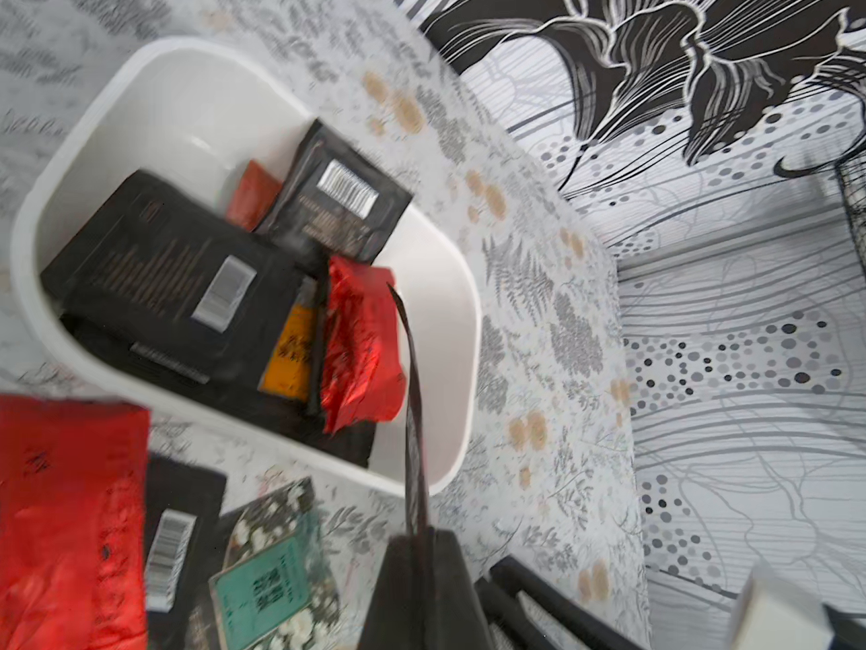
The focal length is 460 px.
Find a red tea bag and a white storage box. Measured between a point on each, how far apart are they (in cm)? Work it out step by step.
Red tea bag: pixel (365, 383), depth ≈ 24.5 cm
White storage box: pixel (190, 114), depth ≈ 24.2 cm
Difference across the image ≈ 16.4 cm
Depth difference = 24.5 - 24.2 = 0.3 cm
Total distance = sqrt(difference across the image^2 + depth difference^2) = sqrt(16.4^2 + 0.3^2) = 16.4 cm
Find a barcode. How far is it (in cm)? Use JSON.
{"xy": [167, 551], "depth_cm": 20.4}
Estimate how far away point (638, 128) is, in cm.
58.2
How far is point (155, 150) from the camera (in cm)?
24.1
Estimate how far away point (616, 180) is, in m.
0.659
